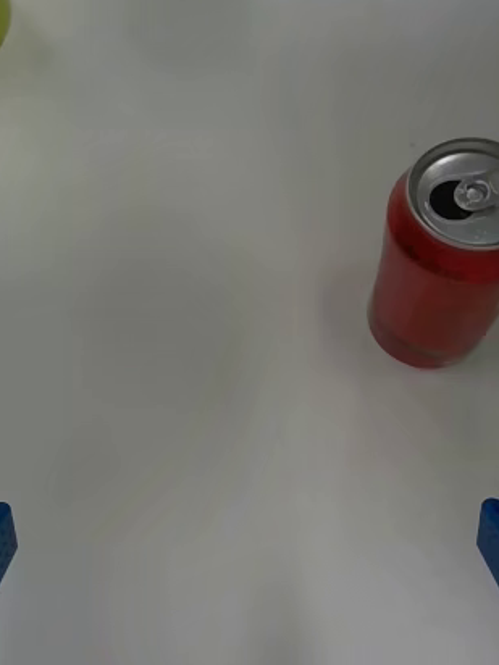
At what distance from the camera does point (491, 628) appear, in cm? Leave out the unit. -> 29.9
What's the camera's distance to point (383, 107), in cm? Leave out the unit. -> 43.4
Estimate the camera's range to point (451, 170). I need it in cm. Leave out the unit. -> 26.1
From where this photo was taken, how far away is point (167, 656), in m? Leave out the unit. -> 0.305
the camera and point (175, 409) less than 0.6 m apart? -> yes
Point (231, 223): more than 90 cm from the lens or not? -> no
